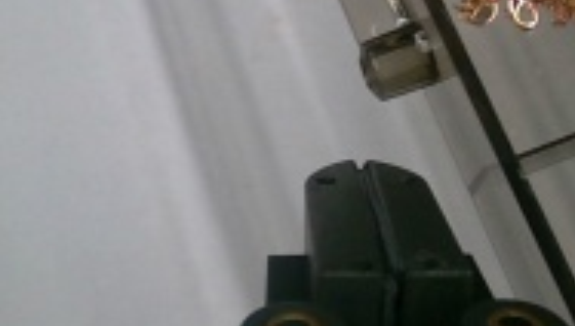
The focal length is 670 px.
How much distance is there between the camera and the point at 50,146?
0.618ft

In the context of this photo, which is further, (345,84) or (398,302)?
(345,84)

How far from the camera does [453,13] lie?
19.9 cm

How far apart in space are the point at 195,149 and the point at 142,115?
0.060 ft

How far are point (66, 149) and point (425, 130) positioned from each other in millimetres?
101

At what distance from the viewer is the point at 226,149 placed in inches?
7.40

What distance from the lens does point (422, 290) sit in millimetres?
75

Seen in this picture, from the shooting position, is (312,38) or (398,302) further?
(312,38)

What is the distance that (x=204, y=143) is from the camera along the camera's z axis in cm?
18.8

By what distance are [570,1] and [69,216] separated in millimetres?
159

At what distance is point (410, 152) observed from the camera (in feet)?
0.615

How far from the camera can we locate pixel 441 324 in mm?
76

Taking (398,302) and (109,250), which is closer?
(398,302)

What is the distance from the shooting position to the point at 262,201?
0.603ft

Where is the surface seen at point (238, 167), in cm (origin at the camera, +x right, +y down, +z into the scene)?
(-1.4, 0.1, 18.6)

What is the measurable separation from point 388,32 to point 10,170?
121 mm

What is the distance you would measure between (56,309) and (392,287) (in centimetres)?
12.6

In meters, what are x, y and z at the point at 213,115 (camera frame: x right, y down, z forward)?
(-0.021, -0.013, 0.191)

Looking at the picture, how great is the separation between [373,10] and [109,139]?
99 mm

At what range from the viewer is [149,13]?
200 mm

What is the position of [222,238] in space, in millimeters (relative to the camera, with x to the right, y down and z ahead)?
(-17, 20, 181)
